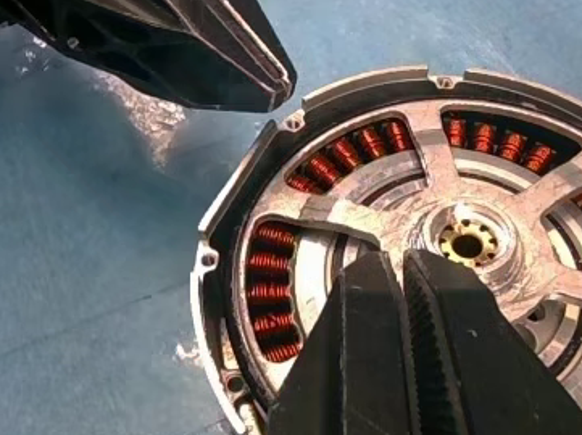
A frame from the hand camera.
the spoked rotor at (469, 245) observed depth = 0.105 metres
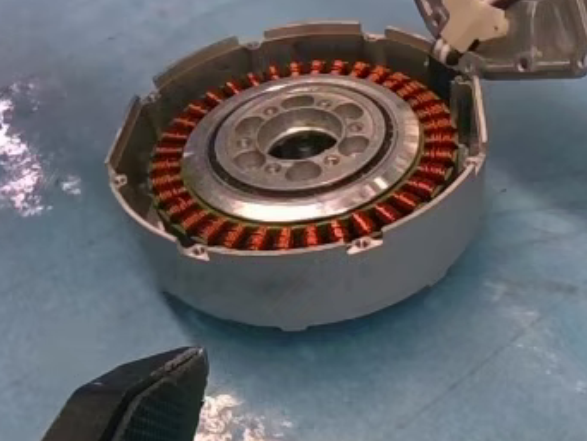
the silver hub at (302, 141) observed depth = 0.190 metres
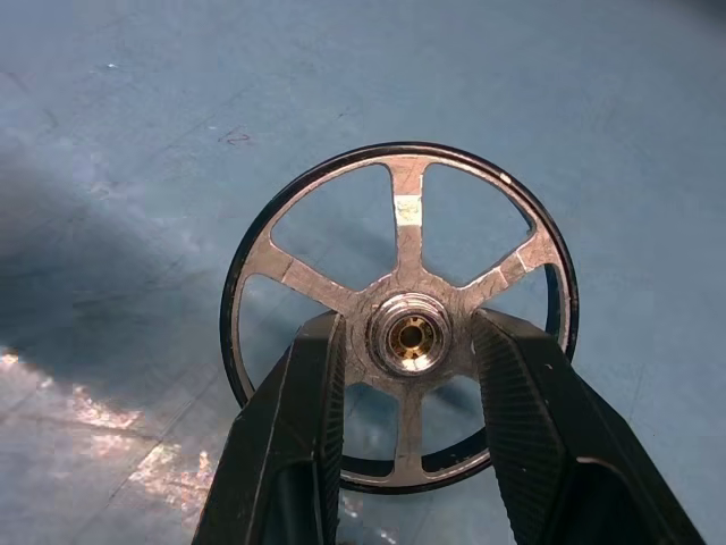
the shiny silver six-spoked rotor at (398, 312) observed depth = 0.099 metres
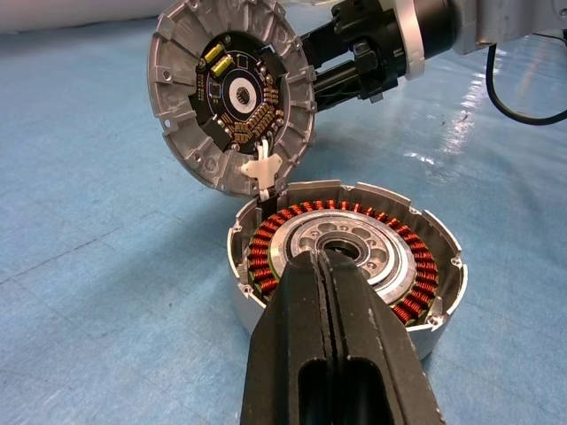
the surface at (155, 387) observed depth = 0.125 metres
